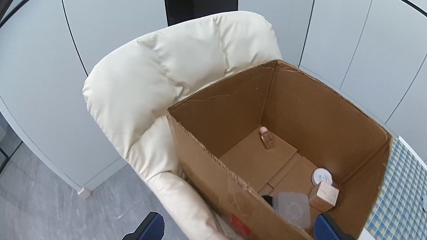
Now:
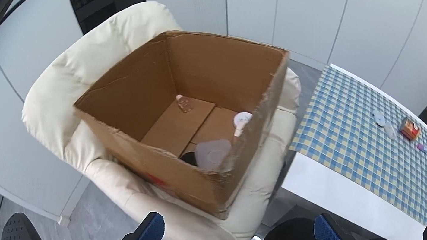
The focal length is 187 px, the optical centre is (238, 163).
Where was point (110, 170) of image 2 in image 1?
[185, 194]
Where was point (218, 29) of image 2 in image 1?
[292, 58]
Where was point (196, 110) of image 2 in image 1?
[278, 151]
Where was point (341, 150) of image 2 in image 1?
[392, 229]
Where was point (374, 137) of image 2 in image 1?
[417, 221]
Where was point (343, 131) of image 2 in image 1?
[398, 211]
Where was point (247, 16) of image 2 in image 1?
[323, 54]
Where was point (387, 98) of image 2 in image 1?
out of view
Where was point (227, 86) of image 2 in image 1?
[319, 141]
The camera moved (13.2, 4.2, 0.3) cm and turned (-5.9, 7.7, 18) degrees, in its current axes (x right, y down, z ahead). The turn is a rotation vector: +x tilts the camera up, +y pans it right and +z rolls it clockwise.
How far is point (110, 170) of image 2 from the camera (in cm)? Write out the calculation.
In image 1: (185, 194)
Lens distortion: too large to triangulate
Depth by eye ≈ 30.2 cm
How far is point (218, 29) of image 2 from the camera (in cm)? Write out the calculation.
In image 1: (292, 58)
Lens distortion: too large to triangulate
Depth by eye ≈ 124.8 cm
